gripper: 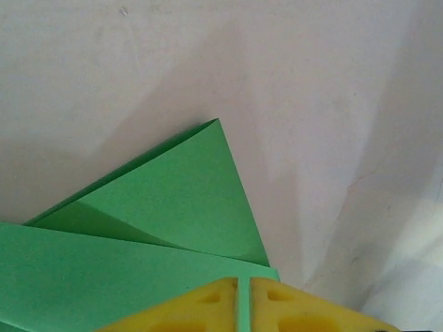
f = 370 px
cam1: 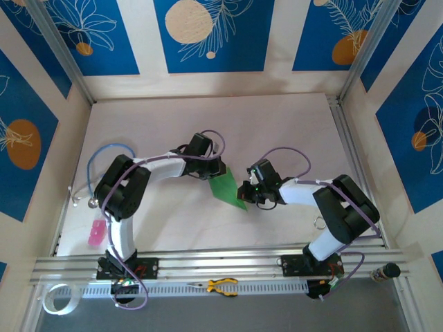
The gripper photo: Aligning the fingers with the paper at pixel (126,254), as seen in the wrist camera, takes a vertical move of 0.1 inches up.
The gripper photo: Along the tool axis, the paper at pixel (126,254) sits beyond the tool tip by 0.5 inches.
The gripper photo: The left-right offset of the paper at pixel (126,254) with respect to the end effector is 1.3 inches left.
